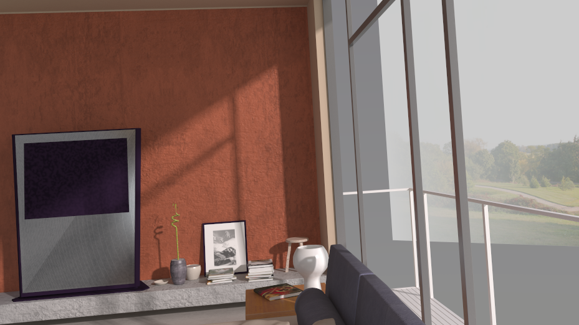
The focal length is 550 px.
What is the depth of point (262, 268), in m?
5.591
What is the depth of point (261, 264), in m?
5.604
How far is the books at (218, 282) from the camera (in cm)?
557.8
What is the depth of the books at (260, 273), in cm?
560.8
